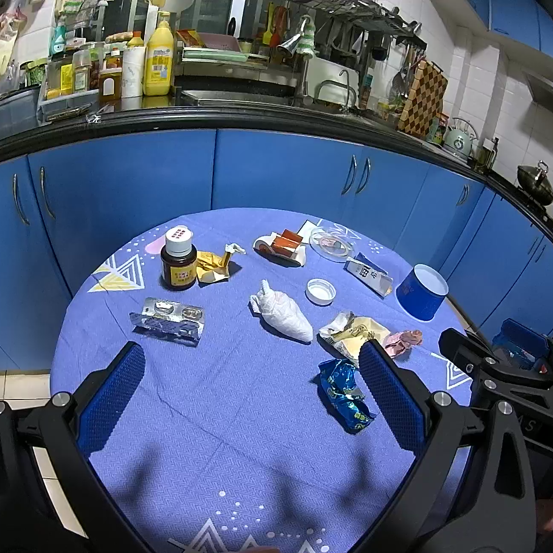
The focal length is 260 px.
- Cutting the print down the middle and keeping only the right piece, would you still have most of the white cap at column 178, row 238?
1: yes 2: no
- 2
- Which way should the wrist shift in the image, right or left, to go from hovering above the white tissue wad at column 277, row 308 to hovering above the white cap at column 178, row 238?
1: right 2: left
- 2
